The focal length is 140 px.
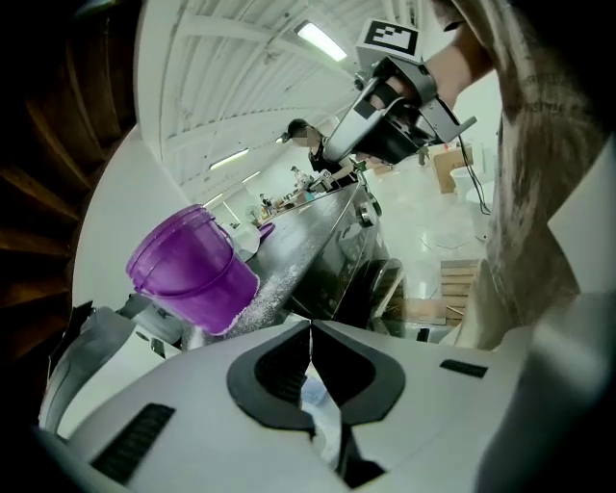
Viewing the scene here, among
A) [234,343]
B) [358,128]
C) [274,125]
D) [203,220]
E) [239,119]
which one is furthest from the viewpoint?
[274,125]

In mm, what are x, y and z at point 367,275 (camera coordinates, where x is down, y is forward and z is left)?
(59, 302, -130)

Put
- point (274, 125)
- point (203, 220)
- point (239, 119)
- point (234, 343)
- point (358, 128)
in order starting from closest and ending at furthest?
point (234, 343) < point (358, 128) < point (203, 220) < point (239, 119) < point (274, 125)

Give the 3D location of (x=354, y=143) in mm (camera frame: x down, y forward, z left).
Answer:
(-113, 132, -51)

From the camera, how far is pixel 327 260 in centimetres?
22.7

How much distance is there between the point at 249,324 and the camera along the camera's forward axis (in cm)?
17.1

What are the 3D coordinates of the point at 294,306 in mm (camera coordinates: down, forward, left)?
(76, 183, 18)

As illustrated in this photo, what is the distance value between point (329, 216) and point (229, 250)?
20.9cm

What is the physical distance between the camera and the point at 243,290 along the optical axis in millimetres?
208

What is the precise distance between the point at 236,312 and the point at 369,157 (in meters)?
0.285

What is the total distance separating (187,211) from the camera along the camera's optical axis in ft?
0.523

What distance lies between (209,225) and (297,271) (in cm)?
15.0

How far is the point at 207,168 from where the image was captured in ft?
9.836

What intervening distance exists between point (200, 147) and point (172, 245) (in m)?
3.425

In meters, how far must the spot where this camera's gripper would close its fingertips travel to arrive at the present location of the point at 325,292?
0.108

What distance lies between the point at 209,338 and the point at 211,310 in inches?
2.99

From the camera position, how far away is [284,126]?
11.754 ft

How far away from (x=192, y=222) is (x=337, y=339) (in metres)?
0.208

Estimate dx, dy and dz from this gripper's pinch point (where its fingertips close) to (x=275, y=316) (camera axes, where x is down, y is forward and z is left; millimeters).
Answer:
(28, 54, 46)

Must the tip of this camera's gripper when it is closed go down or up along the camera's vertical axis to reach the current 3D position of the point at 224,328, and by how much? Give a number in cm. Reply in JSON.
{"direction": "down", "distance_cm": 6.7}

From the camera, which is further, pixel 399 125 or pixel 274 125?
pixel 274 125

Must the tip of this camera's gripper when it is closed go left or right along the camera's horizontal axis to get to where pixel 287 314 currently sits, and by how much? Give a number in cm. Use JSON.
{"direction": "left", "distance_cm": 3.4}

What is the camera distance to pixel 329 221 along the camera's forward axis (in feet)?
0.924

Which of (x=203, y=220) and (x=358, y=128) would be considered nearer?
(x=358, y=128)

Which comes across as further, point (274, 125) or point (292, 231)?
point (274, 125)

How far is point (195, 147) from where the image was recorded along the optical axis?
2019 mm

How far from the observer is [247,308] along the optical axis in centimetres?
20.2
